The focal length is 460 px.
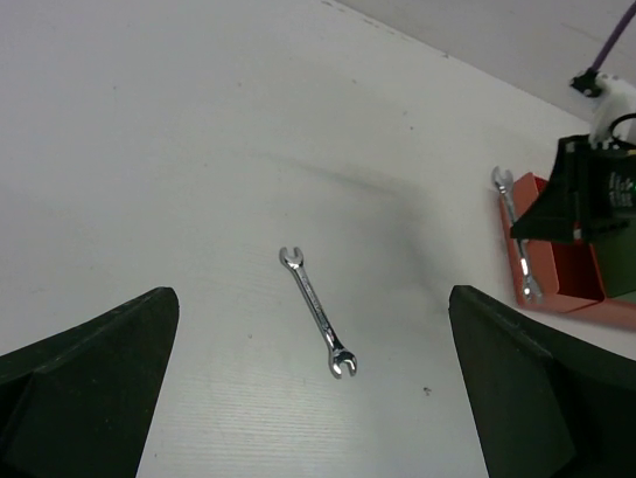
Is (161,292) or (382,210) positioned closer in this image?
(161,292)

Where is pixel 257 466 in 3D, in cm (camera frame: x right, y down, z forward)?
(-5.2, 19.7, 39.1)

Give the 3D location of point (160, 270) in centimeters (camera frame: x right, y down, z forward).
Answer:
(-14.5, 2.9, 42.4)

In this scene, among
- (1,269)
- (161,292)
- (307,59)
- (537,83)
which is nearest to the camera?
(161,292)

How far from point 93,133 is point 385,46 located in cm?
46.6

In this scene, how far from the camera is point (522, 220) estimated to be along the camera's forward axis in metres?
0.465

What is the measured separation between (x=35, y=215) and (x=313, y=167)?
290mm

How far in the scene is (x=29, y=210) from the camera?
15.62 inches

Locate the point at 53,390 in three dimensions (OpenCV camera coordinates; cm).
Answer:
(-4.9, 2.8, 8.5)

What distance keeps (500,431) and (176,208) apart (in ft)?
1.316

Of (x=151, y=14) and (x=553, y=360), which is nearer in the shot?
(x=553, y=360)

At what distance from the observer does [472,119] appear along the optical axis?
731 millimetres

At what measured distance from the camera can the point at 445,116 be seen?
2.307ft

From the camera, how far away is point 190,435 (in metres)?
0.380

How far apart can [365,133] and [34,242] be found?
1.325 feet

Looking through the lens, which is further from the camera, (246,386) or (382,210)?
(382,210)

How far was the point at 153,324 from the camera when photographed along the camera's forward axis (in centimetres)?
13.1

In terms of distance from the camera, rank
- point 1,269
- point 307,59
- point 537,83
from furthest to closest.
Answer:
point 537,83 → point 307,59 → point 1,269

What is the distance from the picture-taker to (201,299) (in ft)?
1.405

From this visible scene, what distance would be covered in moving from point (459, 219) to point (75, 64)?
19.27 inches

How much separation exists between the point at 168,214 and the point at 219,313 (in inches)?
4.32

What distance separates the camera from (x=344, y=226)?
1.745 feet

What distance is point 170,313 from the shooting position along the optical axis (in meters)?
0.146
